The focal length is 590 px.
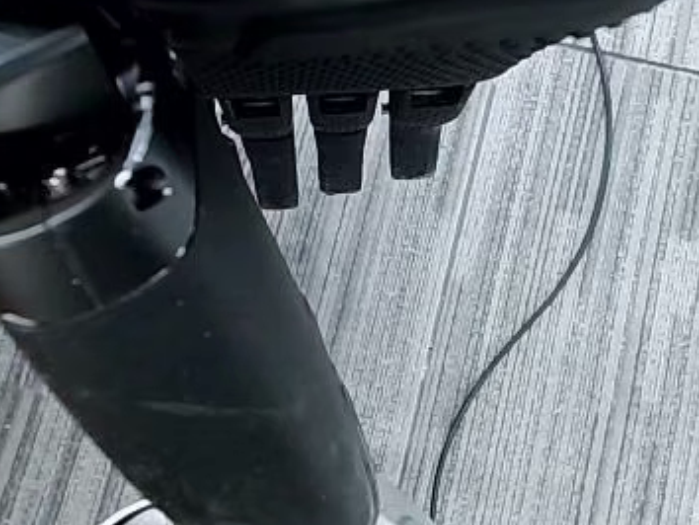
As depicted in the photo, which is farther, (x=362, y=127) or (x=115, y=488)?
(x=115, y=488)

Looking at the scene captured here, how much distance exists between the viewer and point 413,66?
6.8 centimetres

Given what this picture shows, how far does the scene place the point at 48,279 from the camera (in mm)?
64

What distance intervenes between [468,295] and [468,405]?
0.088m

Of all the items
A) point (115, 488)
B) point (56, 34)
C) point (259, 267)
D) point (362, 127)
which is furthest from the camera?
point (115, 488)

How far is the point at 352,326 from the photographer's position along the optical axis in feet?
1.630

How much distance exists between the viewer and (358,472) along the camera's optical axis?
4.77 inches

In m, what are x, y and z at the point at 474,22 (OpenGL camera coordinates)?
(0.012, 0.023, -0.058)

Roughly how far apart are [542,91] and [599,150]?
6.8 cm

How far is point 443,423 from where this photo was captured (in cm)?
49.0

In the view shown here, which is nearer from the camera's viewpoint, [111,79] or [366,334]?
[111,79]

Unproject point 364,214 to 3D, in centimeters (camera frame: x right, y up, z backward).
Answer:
(1.2, 4.1, -50.9)

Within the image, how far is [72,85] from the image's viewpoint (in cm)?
6.0

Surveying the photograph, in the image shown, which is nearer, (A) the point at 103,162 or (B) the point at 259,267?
(A) the point at 103,162

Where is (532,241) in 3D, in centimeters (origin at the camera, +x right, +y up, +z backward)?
(14.8, 1.8, -51.1)

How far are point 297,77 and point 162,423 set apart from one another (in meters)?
0.051

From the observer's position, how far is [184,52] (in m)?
0.063

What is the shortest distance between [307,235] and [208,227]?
43.2 centimetres

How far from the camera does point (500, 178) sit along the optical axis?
51.6 centimetres

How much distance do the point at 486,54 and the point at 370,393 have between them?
0.444 metres

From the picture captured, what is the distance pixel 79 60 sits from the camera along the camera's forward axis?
58mm

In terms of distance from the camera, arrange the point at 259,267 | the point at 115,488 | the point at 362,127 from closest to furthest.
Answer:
the point at 259,267 → the point at 362,127 → the point at 115,488

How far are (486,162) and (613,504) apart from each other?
0.930 feet
